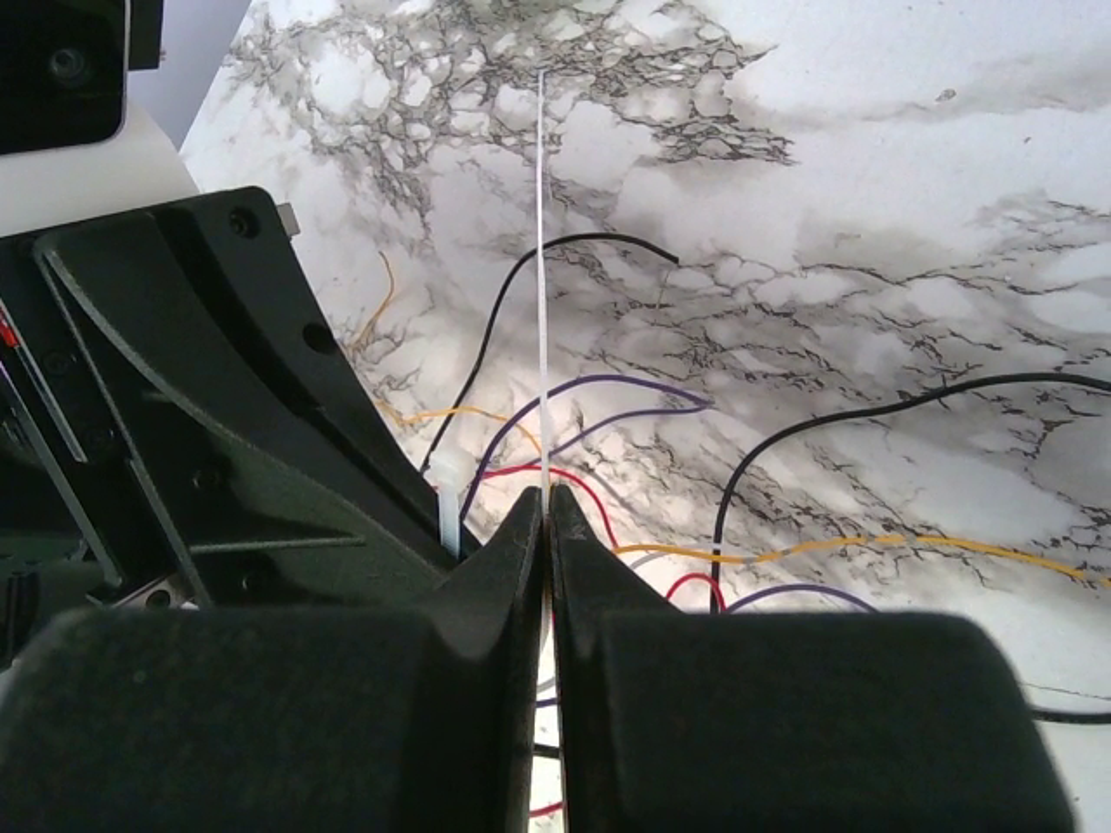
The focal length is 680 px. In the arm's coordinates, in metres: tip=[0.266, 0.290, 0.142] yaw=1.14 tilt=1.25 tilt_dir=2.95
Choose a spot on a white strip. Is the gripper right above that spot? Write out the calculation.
White strip: pixel (542, 269)
Spot straight below the gripper: (745, 554)
Gap right in the image ≈ -0.083 m
Gap up in the image ≈ 0.138 m
Image right, in the arm's axes = (cos(yaw), sin(yaw)) = (cos(1.14), sin(1.14)) = (0.418, 0.909)
Image up, in the arm's axes = (-sin(yaw), cos(yaw)) = (-0.909, 0.418)
Move = gap right × image right + gap up × image up = -0.083 × (0.418, 0.909) + 0.138 × (-0.909, 0.418) = (-0.160, -0.018) m
Target = tip + move = (0.266, 0.290) + (-0.160, -0.018) = (0.106, 0.272) m
Length of the move = √((-0.160)² + (-0.018)²) = 0.161 m
Lined up (within 0.02 m)? 0.161 ≥ 0.02, so no
